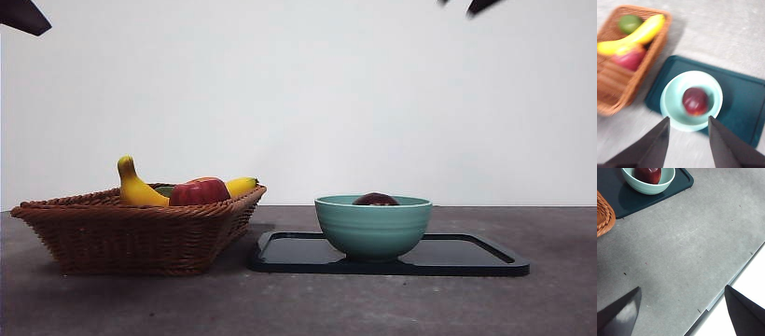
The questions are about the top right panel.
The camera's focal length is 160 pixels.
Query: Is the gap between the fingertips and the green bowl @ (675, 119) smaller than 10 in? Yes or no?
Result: Yes
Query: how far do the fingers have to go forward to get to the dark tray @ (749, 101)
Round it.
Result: 20 cm
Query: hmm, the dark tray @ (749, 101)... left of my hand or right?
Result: Right
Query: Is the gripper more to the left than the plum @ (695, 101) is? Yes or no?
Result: Yes
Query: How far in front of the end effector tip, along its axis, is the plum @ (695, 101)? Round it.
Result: 17 cm
